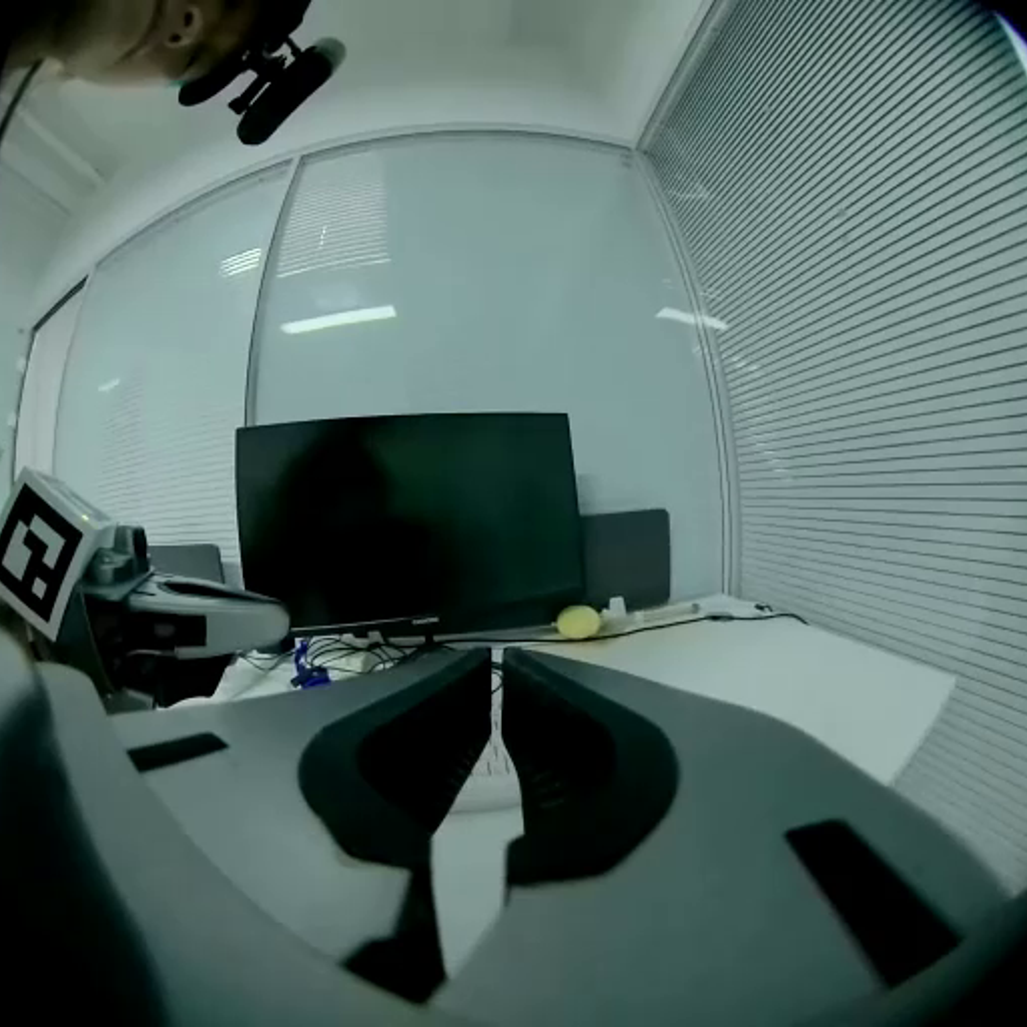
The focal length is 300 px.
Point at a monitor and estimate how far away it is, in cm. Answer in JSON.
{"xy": [426, 522], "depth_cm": 50.5}
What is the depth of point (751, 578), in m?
0.663
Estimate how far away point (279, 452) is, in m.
0.446
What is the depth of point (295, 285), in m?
0.667
